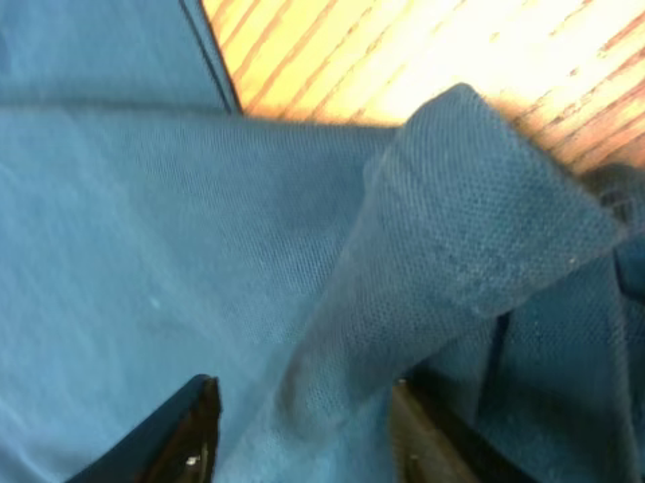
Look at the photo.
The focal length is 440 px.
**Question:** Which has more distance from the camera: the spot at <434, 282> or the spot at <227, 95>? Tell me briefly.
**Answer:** The spot at <227, 95>.

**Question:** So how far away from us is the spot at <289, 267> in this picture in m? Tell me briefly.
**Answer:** Somewhere near 0.141 m.

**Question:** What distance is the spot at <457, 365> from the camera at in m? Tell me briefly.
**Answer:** The depth is 0.107 m.

